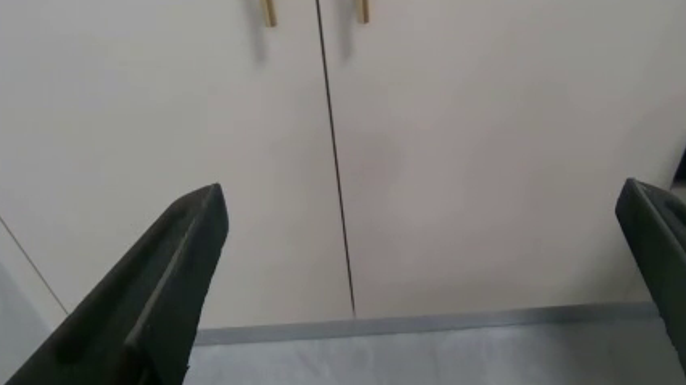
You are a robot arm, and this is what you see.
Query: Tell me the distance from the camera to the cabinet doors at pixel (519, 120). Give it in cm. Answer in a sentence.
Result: In camera coordinates, the cabinet doors at pixel (519, 120) have a depth of 56.4 cm.
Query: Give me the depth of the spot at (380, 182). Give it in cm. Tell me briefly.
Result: The camera depth at the spot at (380, 182) is 62.1 cm.
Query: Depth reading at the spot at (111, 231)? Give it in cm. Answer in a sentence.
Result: The distance between the lens and the spot at (111, 231) is 65.6 cm.
